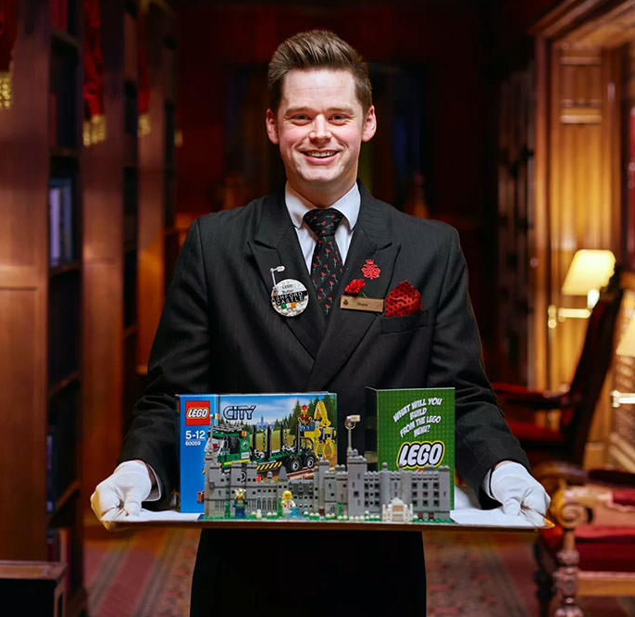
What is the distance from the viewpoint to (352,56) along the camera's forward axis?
182cm

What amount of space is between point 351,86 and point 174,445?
0.67 m

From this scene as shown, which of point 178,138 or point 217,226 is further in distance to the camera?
point 178,138

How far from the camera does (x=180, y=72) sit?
9.08 meters

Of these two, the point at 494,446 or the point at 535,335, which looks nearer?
the point at 494,446

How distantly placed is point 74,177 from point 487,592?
7.84 ft

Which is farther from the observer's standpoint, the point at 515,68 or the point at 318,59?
the point at 515,68

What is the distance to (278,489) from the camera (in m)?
1.60

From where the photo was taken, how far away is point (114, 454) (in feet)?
17.8

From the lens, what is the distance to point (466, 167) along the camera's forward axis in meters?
9.26

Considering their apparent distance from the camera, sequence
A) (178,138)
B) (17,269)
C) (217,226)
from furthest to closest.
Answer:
1. (178,138)
2. (17,269)
3. (217,226)

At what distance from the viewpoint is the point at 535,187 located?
263 inches

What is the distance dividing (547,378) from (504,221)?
1826 millimetres

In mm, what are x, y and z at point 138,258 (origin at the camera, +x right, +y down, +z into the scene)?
(-1042, -294, 6292)

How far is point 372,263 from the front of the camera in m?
1.88

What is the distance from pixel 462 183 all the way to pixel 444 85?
84 cm

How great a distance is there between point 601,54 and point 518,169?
3.73 ft

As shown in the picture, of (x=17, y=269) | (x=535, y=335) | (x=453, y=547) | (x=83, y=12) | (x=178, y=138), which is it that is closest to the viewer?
(x=17, y=269)

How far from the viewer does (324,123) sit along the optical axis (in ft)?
5.88

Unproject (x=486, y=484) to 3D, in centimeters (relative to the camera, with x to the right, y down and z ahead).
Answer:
(27, 28, 171)

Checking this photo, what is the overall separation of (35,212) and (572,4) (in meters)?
3.20

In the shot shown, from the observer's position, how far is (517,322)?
24.5ft

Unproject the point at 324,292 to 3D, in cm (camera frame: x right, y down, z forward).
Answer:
(1, -3, 188)
